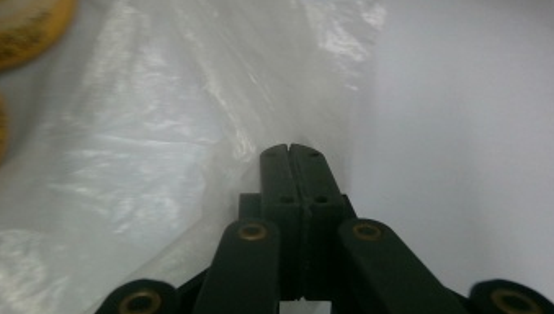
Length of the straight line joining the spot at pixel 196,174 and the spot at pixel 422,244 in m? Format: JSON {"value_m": 0.074}
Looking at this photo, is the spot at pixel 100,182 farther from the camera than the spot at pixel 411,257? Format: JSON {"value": true}
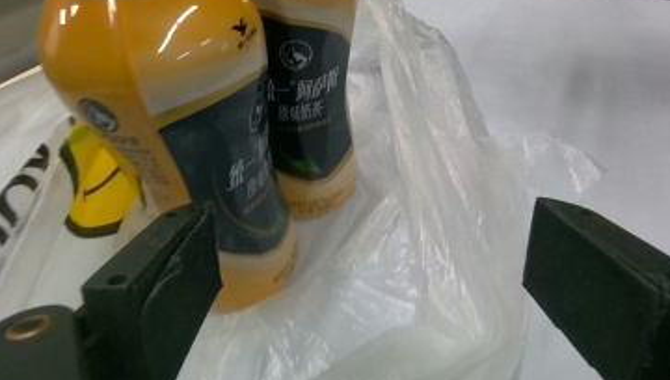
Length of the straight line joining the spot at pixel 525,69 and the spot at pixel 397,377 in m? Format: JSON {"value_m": 0.265}
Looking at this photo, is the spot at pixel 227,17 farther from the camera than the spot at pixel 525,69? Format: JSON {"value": false}
